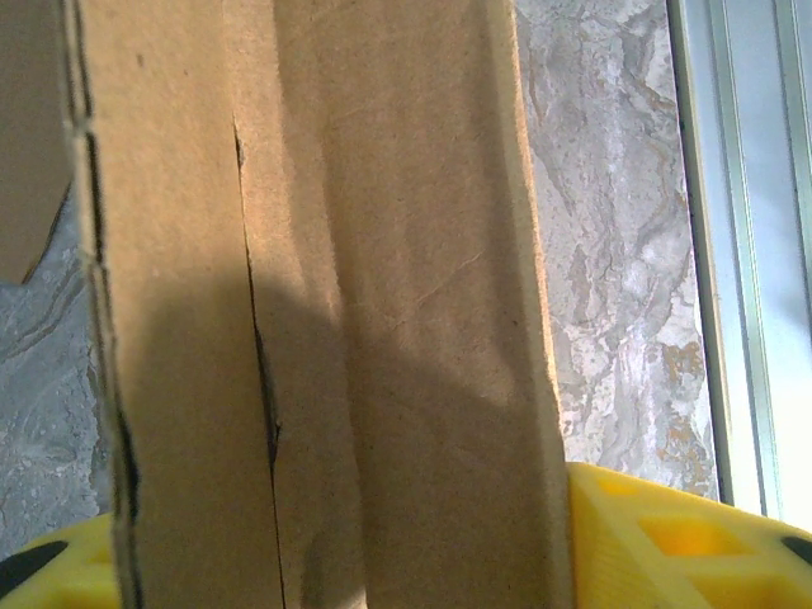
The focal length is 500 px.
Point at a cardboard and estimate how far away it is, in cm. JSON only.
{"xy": [302, 180], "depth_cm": 8.7}
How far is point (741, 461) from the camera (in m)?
0.23
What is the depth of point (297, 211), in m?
0.09
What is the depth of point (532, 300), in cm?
8.0
